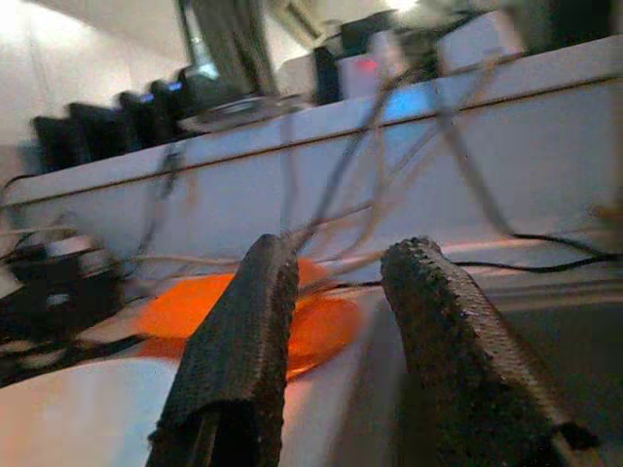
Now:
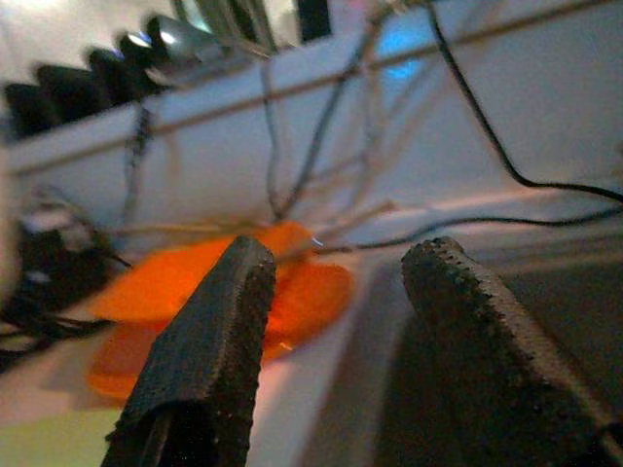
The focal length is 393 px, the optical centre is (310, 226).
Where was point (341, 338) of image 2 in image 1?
[351, 362]
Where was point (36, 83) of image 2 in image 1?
[67, 118]
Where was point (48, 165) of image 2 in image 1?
[72, 195]
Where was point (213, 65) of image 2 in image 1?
[239, 116]
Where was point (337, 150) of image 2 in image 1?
[346, 196]
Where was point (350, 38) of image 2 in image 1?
[363, 102]
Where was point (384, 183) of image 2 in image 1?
[387, 227]
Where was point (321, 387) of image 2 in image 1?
[337, 403]
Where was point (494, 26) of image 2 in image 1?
[485, 102]
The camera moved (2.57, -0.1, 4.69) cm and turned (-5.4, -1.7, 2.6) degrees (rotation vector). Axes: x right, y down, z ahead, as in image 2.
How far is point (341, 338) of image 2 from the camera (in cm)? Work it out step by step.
Match in image 1: (351, 362)
Lens distortion: small
Without the rotation = (351, 362) rotated by (5.4, 1.7, -2.6) degrees = (367, 320)
Shift in x = 367 - 341 = 26 px
Pixels from centre = 367 - 310 = 57 px
Depth = (focal length * move right - pixels from centre * move ahead) / shift = (393 * 2.57 - 57 * 4.69) / 26 = (1010.01 - 267.33) / 26 = 742.68 / 26 = 28.6 cm
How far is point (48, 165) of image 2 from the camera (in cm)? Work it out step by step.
Match in image 1: (72, 195)
Lens distortion: small
Without the rotation = (72, 195) rotated by (5.4, 1.7, -2.6) degrees = (83, 169)
Shift in x = 83 - 48 = 35 px
Pixels from centre = 83 - 310 = -227 px
Depth = (focal length * move right - pixels from centre * move ahead) / shift = (393 * 2.57 - (-227) * 4.69) / 35 = (1010.01 - (-1064.63)) / 35 = 2074.64 / 35 = 59.3 cm
